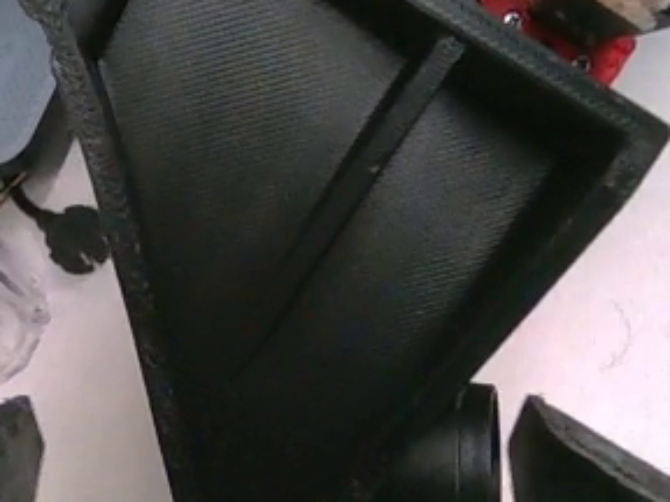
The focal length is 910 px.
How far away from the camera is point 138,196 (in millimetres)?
110

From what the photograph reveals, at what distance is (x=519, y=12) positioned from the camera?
0.114 m

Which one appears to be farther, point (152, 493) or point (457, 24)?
point (152, 493)

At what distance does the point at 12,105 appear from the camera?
41.5 centimetres

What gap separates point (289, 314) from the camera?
112 mm

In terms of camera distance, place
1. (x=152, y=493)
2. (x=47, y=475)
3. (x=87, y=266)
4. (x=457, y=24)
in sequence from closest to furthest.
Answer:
(x=457, y=24)
(x=152, y=493)
(x=47, y=475)
(x=87, y=266)

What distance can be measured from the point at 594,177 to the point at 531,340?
0.670ft

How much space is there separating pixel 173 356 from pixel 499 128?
4.8cm

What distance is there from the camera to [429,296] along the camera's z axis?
11.1 cm

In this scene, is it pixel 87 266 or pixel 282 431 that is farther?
pixel 87 266

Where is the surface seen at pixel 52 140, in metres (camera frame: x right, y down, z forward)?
(-0.133, -0.052, 0.422)

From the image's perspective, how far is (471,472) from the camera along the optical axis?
0.129 m

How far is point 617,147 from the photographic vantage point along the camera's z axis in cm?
10.1

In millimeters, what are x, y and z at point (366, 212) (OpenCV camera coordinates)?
(3, -4, 109)

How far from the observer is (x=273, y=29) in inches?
4.15

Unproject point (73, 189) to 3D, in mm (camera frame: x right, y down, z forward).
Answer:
(-129, -31, 440)

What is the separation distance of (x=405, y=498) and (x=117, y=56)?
2.83 inches

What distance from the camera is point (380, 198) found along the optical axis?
0.356 feet

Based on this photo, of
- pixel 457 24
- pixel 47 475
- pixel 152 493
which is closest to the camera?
pixel 457 24

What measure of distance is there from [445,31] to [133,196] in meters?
0.040

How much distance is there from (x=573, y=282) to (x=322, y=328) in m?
0.209

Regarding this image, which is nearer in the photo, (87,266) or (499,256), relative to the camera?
(499,256)
